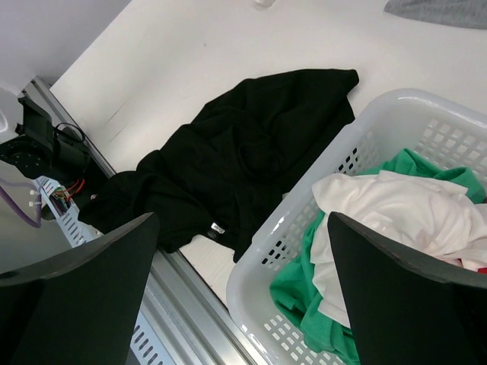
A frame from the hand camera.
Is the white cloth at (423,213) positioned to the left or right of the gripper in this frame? My answer: right.
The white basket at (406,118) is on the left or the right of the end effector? Right for the white basket at (406,118).
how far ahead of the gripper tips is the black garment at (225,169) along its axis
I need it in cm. 16.4 cm or so.
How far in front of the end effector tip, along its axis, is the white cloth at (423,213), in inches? The white cloth at (423,213): 1.4 in.
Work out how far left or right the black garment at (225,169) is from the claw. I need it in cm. About 2.2 cm to the left, I think.
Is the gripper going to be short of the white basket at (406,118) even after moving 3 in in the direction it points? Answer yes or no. Yes
